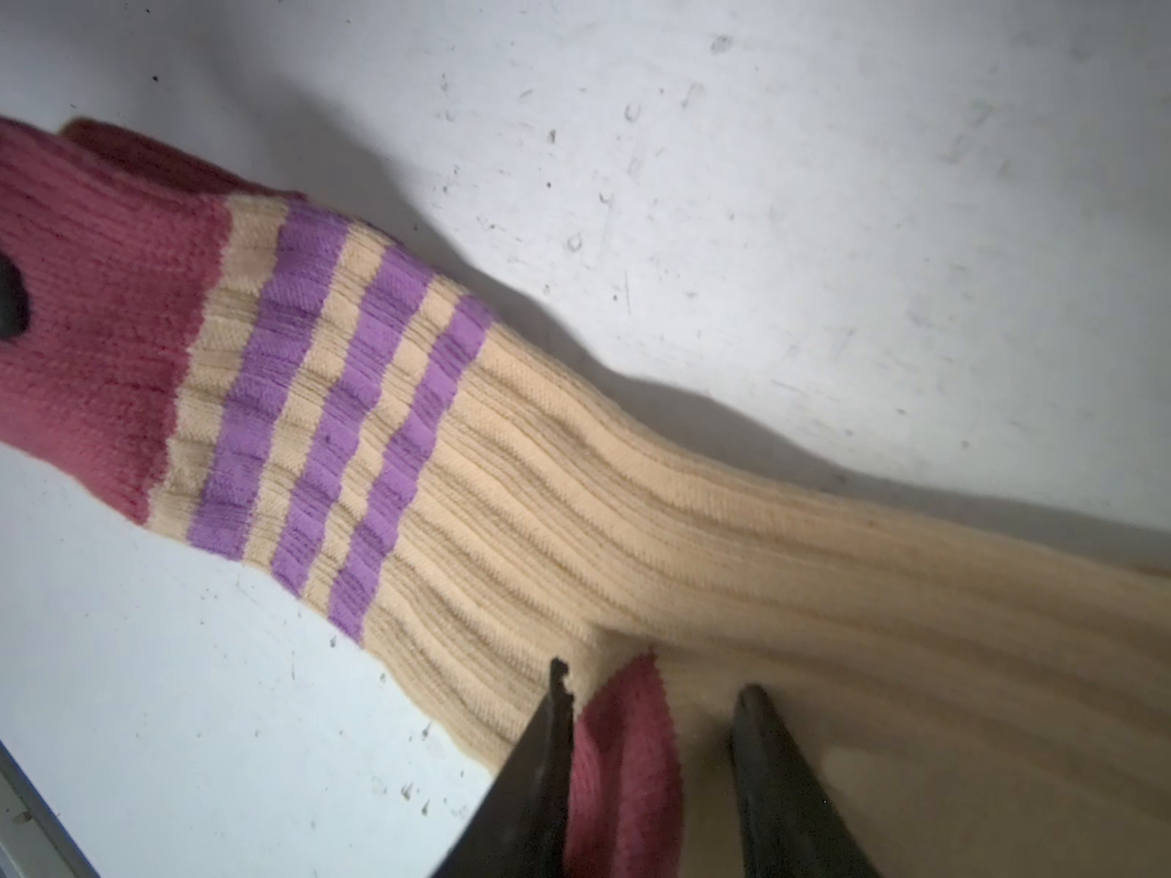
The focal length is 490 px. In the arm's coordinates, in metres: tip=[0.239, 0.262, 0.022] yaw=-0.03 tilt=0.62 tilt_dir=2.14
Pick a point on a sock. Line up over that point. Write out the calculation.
Sock: at (1044, 711)
Spot straight below the gripper: (647, 712)
Gap right in the image ≈ 0.064 m
Gap up in the image ≈ 0.009 m
Image right, in the arm's axes = (cos(yaw), sin(yaw)) = (cos(-0.03), sin(-0.03)) = (1.000, -0.030)
Image up, in the arm's axes = (-sin(yaw), cos(yaw)) = (0.030, 1.000)
Move = gap right · image right + gap up · image up = 0.064 · (1.000, -0.030) + 0.009 · (0.030, 1.000) = (0.064, 0.007) m
Goal = tip + move = (0.239, 0.262) + (0.064, 0.007) = (0.303, 0.269) m
Length of the move = √(0.064² + 0.007²) = 0.064 m
Lined up already (within 0.02 m)? 0.064 ≥ 0.02, so no
